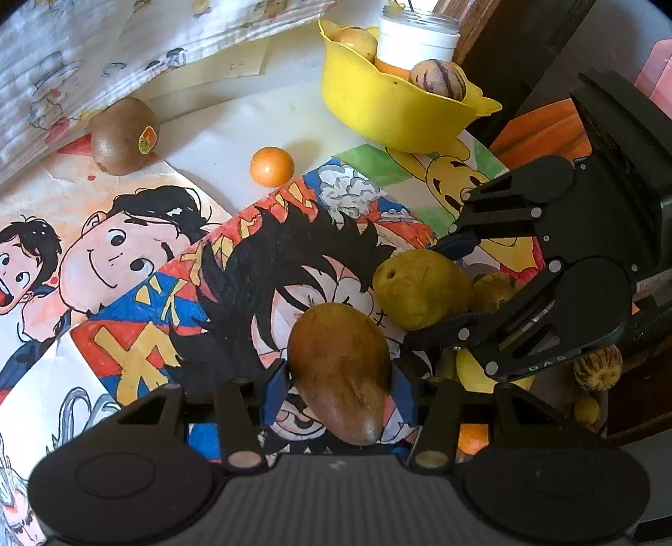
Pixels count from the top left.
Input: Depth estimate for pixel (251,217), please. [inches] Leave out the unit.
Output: 8.7
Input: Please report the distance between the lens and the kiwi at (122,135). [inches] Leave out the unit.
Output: 7.0
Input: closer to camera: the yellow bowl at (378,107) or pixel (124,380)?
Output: pixel (124,380)
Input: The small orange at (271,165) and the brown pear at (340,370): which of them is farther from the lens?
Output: small orange
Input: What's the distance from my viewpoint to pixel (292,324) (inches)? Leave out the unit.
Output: 7.4
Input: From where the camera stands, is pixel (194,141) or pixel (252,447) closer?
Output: pixel (252,447)
